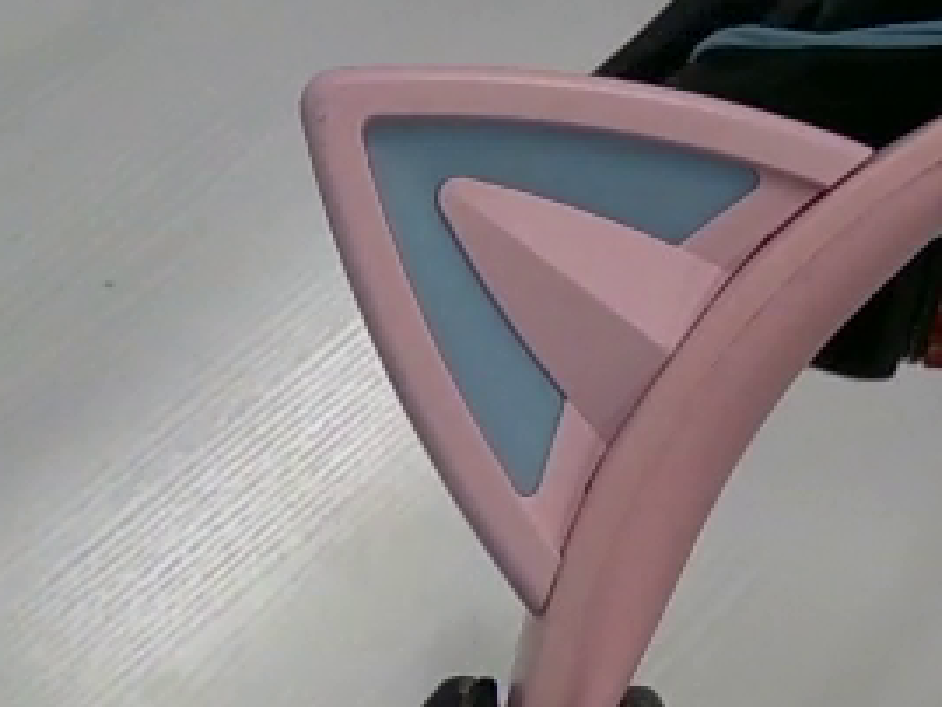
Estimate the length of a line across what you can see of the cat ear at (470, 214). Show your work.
Actual size ≈ 3.9 cm
Edge pixels: (306, 96), (667, 356)
Size in the image = √((667 - 306)² + (356 - 96)²) = 445 px
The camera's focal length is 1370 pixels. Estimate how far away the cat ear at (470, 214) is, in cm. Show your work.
Distance from the camera = focal length × actual size / size in the image = 1370 × 3.9 / 445 = 12.0 cm
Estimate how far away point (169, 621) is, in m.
0.420
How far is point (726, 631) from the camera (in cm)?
46.7
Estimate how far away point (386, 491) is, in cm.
45.1
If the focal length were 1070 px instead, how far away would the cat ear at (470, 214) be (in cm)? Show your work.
Distance from the camera = focal length × actual size / size in the image = 1070 × 3.9 / 445 = 9.4 cm
